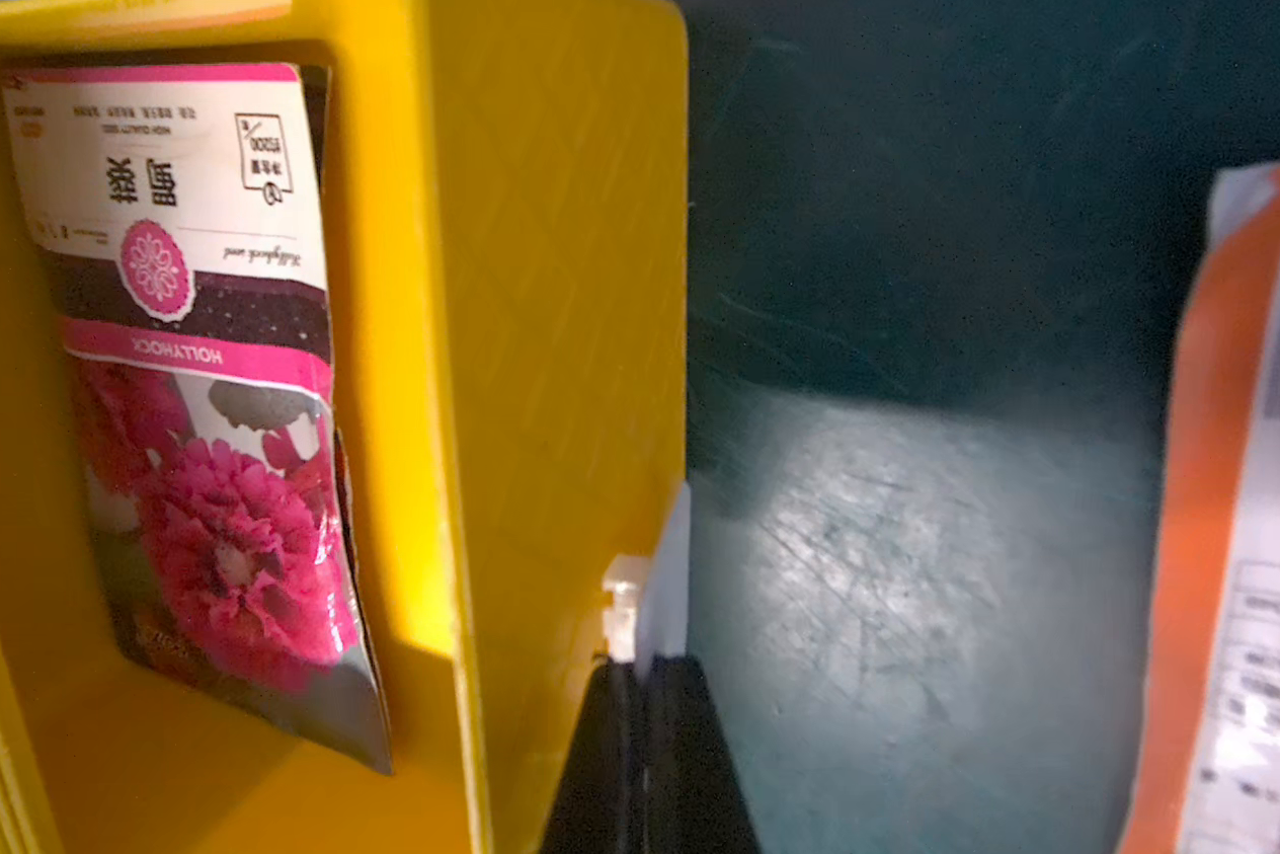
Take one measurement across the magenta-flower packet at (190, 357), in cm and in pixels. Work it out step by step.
Physical span ≈ 14.4 cm
Edge pixels: (162, 66), (223, 700)
Span in the image = √((223 - 162)² + (700 - 66)²) = 637 px
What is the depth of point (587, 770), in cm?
7.2
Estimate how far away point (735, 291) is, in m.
0.124
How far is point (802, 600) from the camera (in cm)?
13.3
